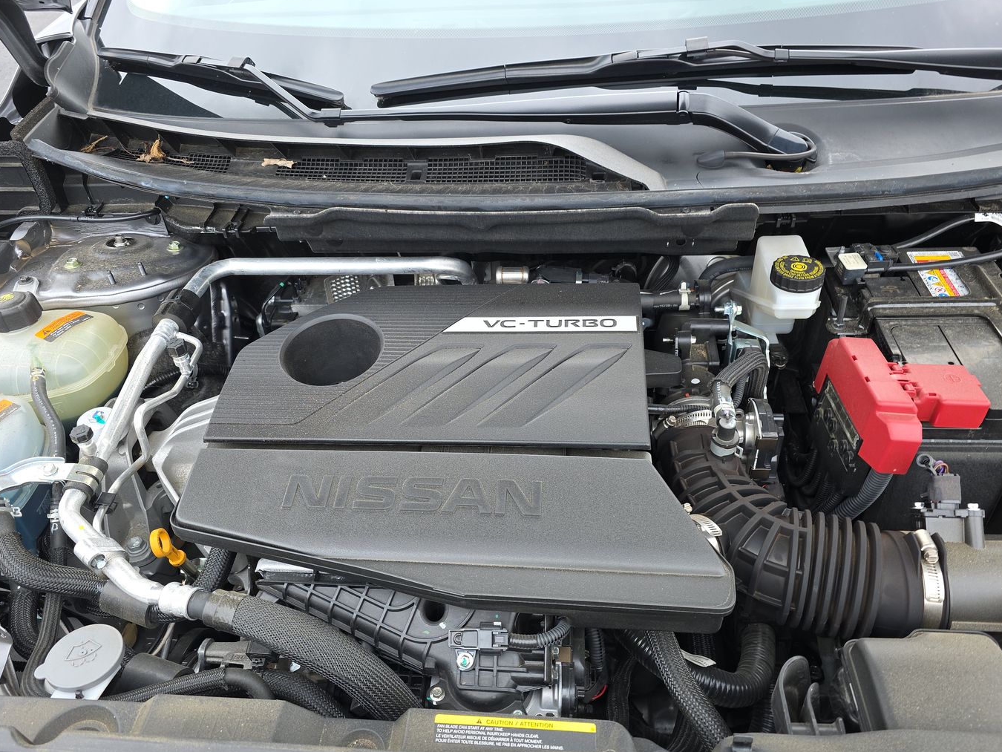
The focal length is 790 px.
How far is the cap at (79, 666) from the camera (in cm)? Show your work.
Edges: (36, 667), (120, 667)
Physical size ≈ 6.7 cm
Apparent size = 120 - 36 = 84 px
Distance = focal length * physical size / apparent size = 790 * 6.7 / 84 = 63.0 cm
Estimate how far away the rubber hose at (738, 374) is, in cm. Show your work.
Edges: (716, 380), (759, 348)
Physical size ≈ 5.1 cm
Apparent size = sqrt((759 - 716)^2 + (380 - 348)^2) = 54 px
Distance = focal length * physical size / apparent size = 790 * 5.1 / 54 = 74.6 cm
